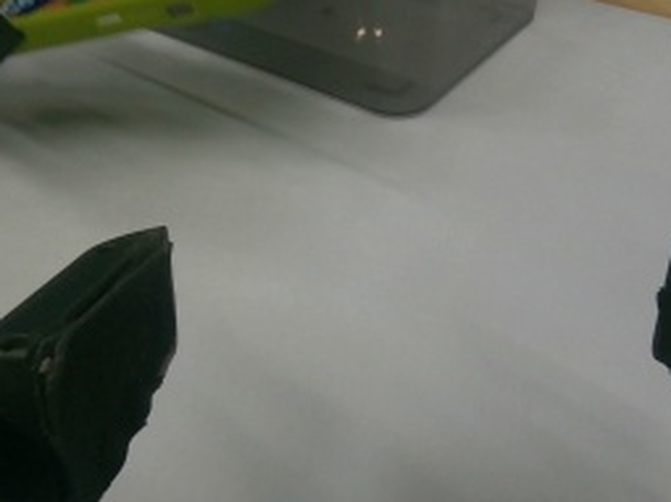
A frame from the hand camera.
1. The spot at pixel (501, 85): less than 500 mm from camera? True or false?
true
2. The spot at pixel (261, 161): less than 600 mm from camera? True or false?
true
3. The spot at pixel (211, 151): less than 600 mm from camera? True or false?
true
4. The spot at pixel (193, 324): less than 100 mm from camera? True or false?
false
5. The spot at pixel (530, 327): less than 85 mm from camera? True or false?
false
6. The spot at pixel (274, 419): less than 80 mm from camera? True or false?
false
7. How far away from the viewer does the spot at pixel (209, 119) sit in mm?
~285 mm
